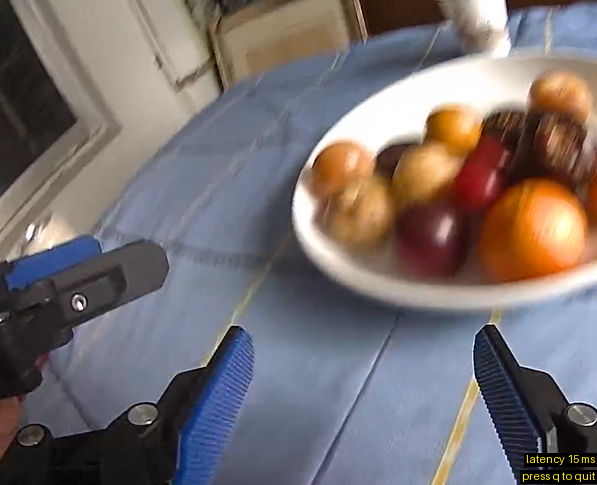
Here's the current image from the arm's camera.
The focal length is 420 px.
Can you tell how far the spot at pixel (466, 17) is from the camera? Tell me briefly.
35.1 cm.

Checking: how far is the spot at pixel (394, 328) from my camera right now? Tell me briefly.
Roughly 20.4 cm.

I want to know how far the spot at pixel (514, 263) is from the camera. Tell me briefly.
15.2 cm or so.

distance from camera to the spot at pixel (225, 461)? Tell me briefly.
The spot at pixel (225, 461) sits about 19.2 cm away.

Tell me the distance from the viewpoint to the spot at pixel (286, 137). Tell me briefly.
It's 44.4 cm away.

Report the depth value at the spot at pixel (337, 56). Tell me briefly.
58.9 cm or so.

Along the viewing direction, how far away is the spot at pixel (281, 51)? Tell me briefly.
The spot at pixel (281, 51) sits about 138.8 cm away.

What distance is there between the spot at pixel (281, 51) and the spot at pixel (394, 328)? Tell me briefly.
roughly 139.4 cm

